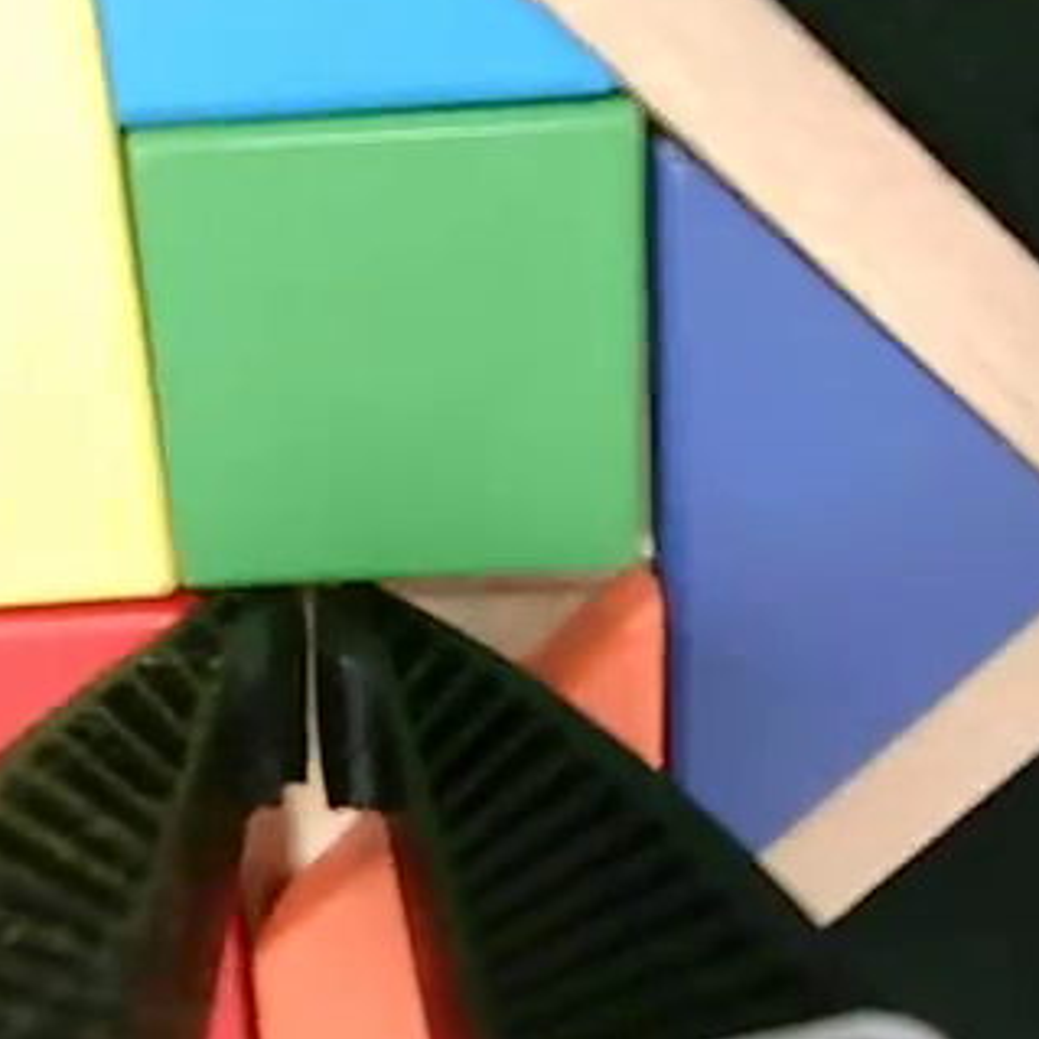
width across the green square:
3.8 centimeters
